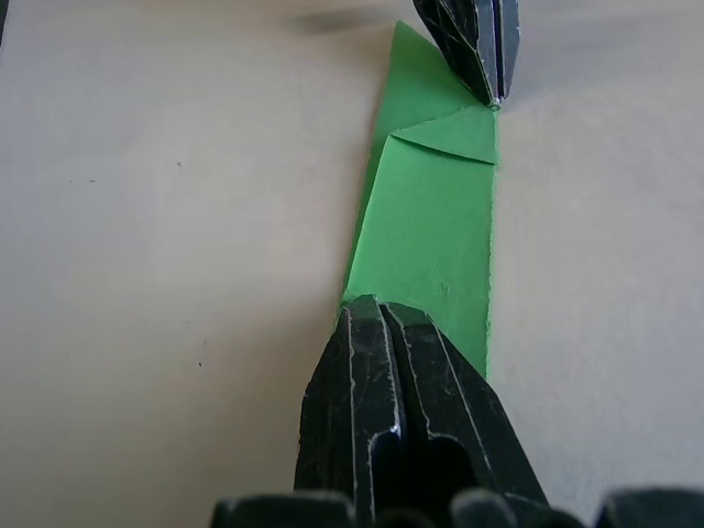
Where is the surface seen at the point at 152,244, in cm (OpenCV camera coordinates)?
(-6.0, -0.5, 12.8)

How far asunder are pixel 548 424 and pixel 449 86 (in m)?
0.118

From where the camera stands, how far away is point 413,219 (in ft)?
0.403

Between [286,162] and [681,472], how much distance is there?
131 millimetres

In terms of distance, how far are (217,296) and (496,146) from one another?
0.320 feet

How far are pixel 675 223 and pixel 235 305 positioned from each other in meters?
0.130

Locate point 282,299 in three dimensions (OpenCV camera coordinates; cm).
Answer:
(-1.9, 1.0, 11.6)

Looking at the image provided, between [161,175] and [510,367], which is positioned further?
[161,175]

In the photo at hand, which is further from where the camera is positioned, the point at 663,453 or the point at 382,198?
the point at 382,198

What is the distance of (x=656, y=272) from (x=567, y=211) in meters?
0.029

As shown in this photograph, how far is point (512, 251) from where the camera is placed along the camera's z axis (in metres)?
0.119

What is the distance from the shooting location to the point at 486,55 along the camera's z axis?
0.460ft

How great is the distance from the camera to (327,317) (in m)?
0.113

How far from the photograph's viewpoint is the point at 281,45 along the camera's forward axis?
172 mm

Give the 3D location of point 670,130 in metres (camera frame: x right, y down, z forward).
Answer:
(0.109, -0.045, 0.146)

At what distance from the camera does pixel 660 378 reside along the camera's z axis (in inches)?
4.01

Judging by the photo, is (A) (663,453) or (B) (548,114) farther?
(B) (548,114)

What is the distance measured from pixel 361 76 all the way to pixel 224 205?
74mm

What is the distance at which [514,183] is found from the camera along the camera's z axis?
131mm

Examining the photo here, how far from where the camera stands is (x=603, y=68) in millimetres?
159

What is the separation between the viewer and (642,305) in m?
0.112
